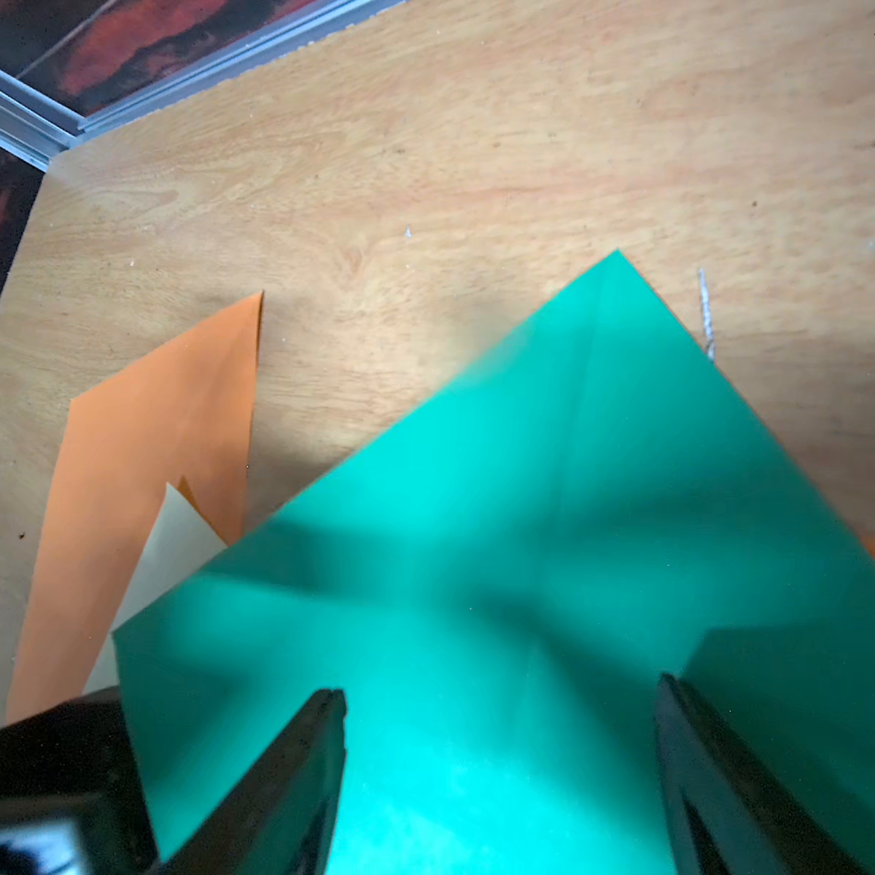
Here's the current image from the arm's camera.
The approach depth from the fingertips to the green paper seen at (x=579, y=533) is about 2.3 cm.
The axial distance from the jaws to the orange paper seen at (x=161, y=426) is 14.7 cm.
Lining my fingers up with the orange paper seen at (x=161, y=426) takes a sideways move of 15.8 cm left.
